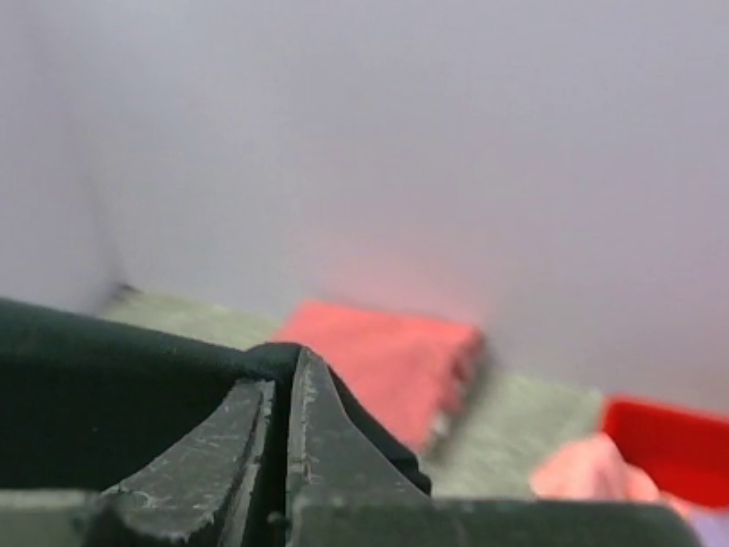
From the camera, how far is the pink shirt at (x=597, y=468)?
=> 27.1 in.
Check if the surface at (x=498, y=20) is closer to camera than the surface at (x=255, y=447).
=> No.
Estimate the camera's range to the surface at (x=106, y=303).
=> 45.1 in.
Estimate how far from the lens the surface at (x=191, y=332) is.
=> 41.9 in.
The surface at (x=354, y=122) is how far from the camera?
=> 33.5 in.
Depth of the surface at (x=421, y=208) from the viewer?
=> 34.7 in.
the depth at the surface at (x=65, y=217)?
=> 44.9 in.
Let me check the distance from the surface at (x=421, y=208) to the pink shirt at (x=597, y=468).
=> 14.3 in.
